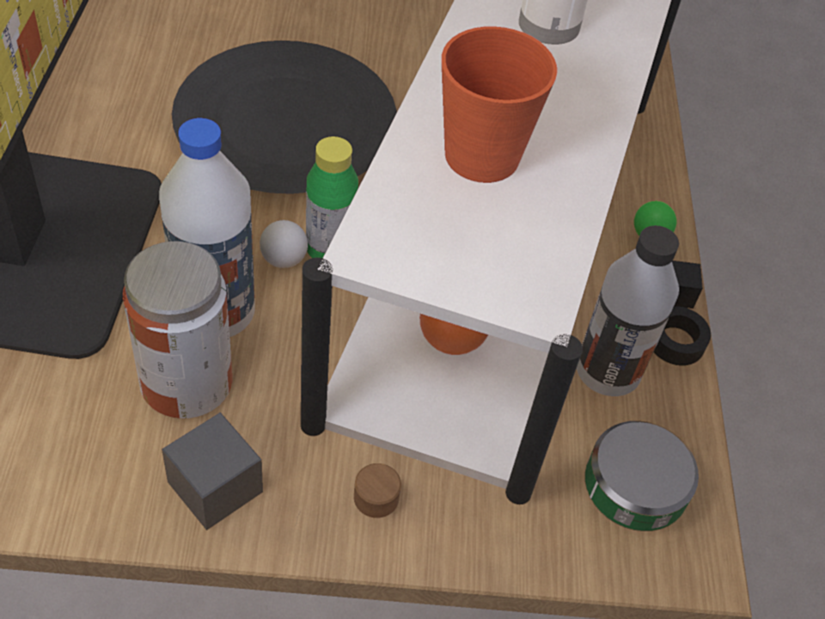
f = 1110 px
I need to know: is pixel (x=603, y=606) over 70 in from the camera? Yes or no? no
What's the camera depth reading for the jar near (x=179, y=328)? 31.7 in
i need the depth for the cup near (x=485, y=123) 29.9 in
